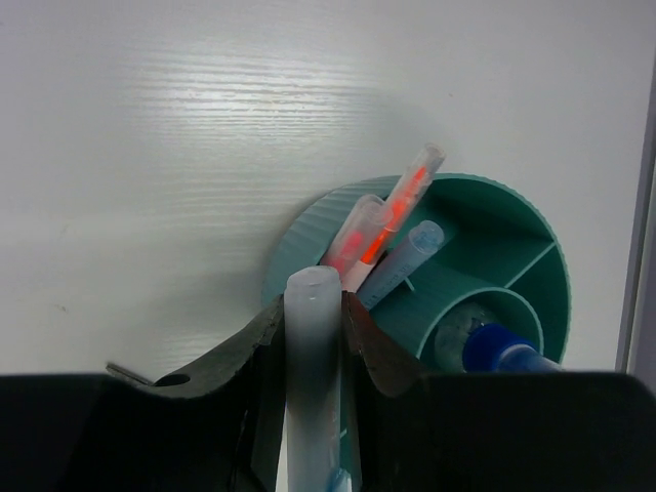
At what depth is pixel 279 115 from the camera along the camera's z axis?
0.766 feet

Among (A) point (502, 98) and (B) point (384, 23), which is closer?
(B) point (384, 23)

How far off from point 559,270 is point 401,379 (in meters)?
0.167

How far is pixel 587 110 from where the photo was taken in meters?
0.307

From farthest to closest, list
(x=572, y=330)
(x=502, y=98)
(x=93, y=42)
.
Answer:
(x=572, y=330), (x=502, y=98), (x=93, y=42)

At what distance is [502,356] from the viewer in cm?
14.3

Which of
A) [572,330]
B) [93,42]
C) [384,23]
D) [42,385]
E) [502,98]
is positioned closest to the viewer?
[42,385]

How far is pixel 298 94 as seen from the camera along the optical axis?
23.5cm

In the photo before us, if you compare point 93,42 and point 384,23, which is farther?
point 384,23

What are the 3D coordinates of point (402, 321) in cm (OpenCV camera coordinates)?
(2.9, 2.9, 16.4)

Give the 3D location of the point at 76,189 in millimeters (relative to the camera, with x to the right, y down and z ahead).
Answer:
(-130, -31, 206)

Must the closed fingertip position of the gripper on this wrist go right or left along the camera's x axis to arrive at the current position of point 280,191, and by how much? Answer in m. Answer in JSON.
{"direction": "left", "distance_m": 0.024}

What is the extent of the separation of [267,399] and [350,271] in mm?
66

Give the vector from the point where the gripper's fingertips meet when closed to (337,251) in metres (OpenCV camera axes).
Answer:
(0.008, -0.018, 0.002)

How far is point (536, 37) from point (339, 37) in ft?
0.487

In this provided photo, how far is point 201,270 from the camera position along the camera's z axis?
0.234 meters

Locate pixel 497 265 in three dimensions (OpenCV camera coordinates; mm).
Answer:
(84, 9, 203)

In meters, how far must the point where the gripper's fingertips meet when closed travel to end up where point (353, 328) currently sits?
0.044

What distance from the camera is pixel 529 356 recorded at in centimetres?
13.9

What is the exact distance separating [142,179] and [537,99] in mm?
271

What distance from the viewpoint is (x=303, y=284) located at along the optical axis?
0.125 m

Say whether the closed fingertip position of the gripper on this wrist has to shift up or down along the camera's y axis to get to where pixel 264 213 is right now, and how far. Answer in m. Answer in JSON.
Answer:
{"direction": "up", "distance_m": 0.040}

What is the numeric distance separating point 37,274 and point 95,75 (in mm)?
106

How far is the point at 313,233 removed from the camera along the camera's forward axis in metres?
0.185

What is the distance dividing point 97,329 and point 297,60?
7.39 inches

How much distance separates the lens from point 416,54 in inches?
10.03

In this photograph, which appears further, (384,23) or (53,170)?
(384,23)
